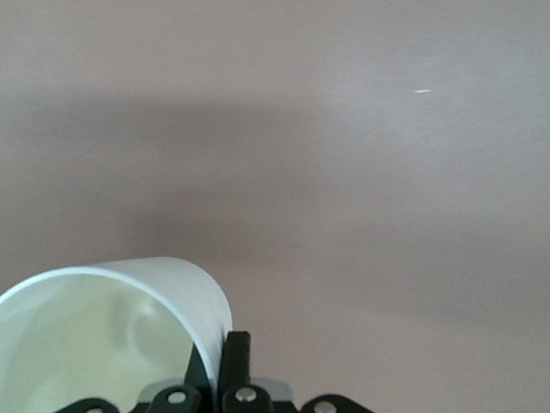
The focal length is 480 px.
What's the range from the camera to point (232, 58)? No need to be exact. It's 0.32 meters away.
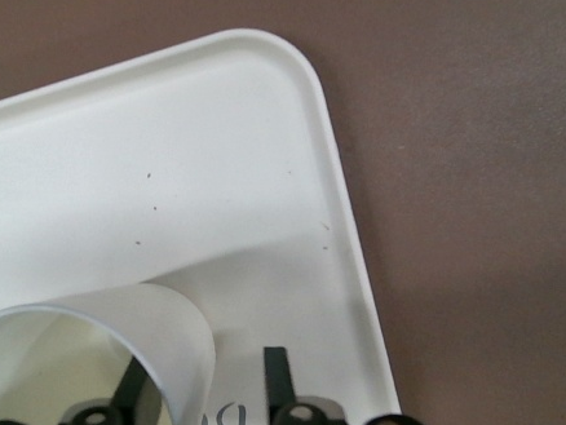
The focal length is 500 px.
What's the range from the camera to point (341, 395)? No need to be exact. It's 0.21 meters away.
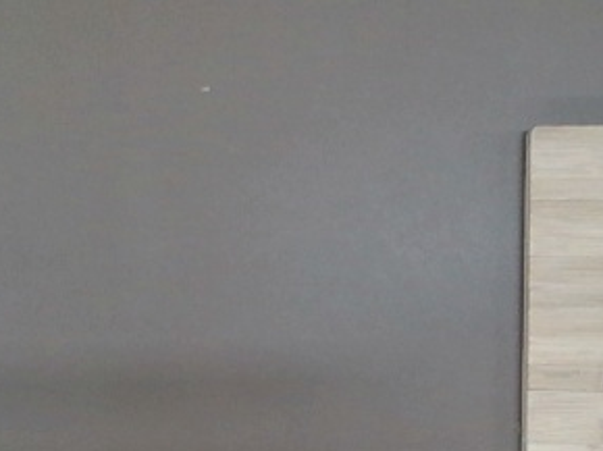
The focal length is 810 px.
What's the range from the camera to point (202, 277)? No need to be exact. It's 0.59 meters away.
